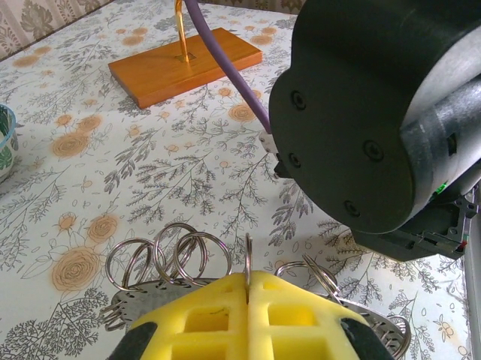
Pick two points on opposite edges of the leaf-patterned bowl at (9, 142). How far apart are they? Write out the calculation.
True size ≈ 6.9 cm
Opposite edges: (9, 108), (9, 172)
Apparent size = 172 − 108 = 64 px
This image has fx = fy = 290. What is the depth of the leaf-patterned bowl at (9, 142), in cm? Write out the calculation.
Depth = focal length × true size ÷ apparent size = 290 × 6.9 ÷ 64 = 31.3 cm
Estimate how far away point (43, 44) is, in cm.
53.8
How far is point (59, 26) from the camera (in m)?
0.595
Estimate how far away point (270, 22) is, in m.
0.577
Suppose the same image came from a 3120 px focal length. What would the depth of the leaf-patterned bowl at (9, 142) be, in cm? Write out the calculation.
Depth = focal length × true size ÷ apparent size = 3120 × 6.9 ÷ 64 = 336.4 cm
